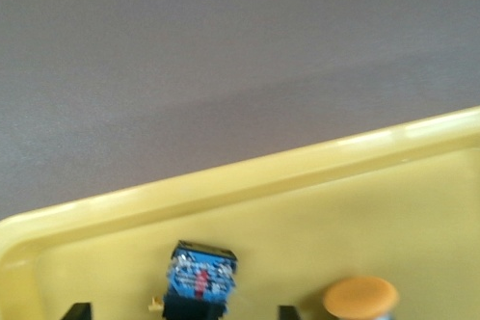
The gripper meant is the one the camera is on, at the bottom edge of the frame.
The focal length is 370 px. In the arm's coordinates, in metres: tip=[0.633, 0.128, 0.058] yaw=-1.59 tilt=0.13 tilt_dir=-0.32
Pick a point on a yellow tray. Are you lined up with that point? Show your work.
Yellow tray: pixel (411, 203)
Spot straight below the gripper: (190, 297)
Offset right in the image ≈ 0.135 m
Offset up in the image ≈ 0.046 m
Image right, in the arm's axes = (cos(yaw), sin(yaw)) = (cos(-1.59), sin(-1.59)) = (-0.019, -1.000)
Image up, in the arm's axes = (-sin(yaw), cos(yaw)) = (1.000, -0.019)
Move = offset right * image right + offset up * image up = 0.135 * (-0.019, -1.000) + 0.046 * (1.000, -0.019) = (0.043, -0.136) m
Goal = tip + move = (0.633, 0.128) + (0.043, -0.136) = (0.676, -0.008) m
Distance to move = sqrt(0.043^2 + (-0.136)^2) = 0.143 m
Lined up (within 0.02 m)? 0.143 >= 0.02, so no
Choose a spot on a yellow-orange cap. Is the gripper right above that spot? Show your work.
Yellow-orange cap: pixel (360, 300)
Spot straight below the gripper: (190, 297)
Offset right in the image ≈ 0.094 m
Offset up in the image ≈ -0.006 m
Image right, in the arm's axes = (cos(yaw), sin(yaw)) = (cos(-1.59), sin(-1.59)) = (-0.019, -1.000)
Image up, in the arm's axes = (-sin(yaw), cos(yaw)) = (1.000, -0.019)
Move = offset right * image right + offset up * image up = 0.094 * (-0.019, -1.000) + (-0.006) * (1.000, -0.019) = (-0.008, -0.094) m
Goal = tip + move = (0.633, 0.128) + (-0.008, -0.094) = (0.625, 0.034) m
Distance to move = sqrt((-0.008)^2 + (-0.094)^2) = 0.094 m
Lined up (within 0.02 m)? 0.094 >= 0.02, so no
